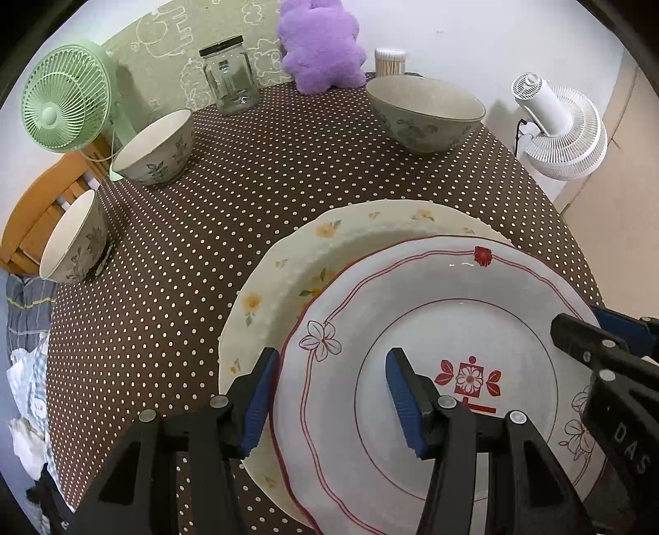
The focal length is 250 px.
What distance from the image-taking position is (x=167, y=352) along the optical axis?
0.551ft

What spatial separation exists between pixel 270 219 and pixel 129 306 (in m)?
0.166

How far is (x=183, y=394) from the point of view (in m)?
0.154

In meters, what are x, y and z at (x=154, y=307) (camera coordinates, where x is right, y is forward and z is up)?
(-0.159, 0.186, -0.019)

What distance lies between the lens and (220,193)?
23.8 centimetres

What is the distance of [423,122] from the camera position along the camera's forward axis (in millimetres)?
173

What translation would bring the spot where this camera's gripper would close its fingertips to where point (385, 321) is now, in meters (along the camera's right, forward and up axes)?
(0.030, 0.007, 0.015)

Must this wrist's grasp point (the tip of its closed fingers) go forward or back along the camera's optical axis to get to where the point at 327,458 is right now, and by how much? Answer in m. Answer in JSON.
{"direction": "back", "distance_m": 0.038}

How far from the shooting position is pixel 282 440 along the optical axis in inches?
3.65

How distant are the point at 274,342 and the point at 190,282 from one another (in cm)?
11.9

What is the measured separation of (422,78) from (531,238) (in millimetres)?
221

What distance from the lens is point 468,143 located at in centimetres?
25.4

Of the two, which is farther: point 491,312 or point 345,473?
point 491,312

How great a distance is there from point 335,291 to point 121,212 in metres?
0.347

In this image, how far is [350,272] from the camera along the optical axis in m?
0.135

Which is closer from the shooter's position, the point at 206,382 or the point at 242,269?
the point at 206,382

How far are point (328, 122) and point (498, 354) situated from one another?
1.052 feet

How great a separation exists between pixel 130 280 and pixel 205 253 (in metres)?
0.101

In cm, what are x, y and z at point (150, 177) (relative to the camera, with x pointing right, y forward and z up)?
(-21.4, 22.1, 12.8)

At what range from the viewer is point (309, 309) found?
0.125 m

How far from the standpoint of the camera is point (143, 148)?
24.2 centimetres

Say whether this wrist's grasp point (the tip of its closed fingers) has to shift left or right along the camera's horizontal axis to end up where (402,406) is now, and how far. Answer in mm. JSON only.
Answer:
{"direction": "right", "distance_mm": 28}

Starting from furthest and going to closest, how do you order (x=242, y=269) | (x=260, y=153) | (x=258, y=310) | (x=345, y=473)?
(x=260, y=153)
(x=242, y=269)
(x=258, y=310)
(x=345, y=473)

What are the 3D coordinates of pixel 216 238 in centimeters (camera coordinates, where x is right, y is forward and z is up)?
(-10.6, 21.1, 4.3)

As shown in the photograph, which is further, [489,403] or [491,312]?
[491,312]

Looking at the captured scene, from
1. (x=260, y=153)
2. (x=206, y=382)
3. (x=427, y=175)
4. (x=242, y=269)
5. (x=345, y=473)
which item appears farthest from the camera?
(x=260, y=153)

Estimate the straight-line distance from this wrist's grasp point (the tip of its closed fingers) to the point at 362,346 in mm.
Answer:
17
